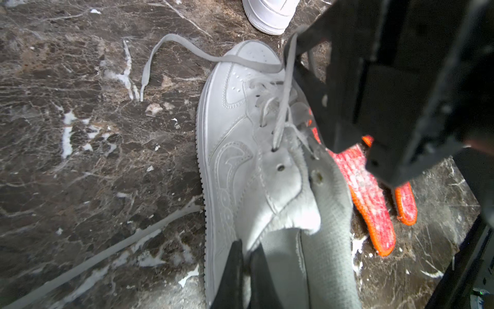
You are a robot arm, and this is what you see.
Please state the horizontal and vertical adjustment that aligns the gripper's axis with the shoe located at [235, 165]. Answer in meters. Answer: Left by 0.005 meters; up by 0.025 meters
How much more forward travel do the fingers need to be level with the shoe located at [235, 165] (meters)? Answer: 0.040 meters
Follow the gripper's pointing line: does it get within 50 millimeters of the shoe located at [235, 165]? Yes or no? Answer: Yes
